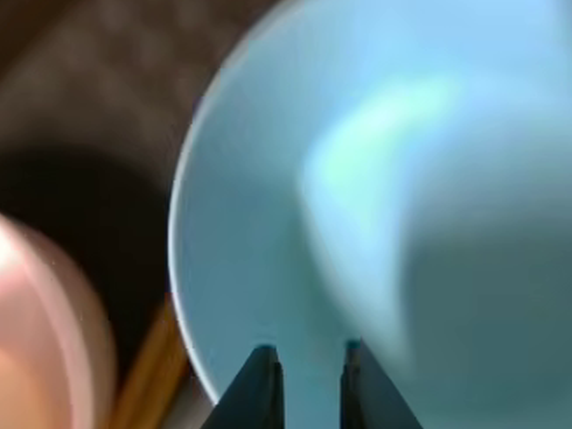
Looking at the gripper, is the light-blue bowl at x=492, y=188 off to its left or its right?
right

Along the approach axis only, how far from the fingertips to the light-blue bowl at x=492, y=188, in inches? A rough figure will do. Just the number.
3

